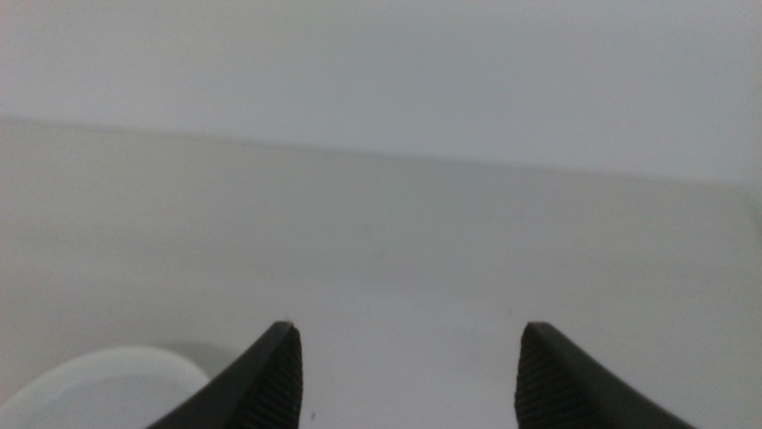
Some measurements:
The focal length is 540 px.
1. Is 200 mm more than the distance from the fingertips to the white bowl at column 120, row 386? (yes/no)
No.
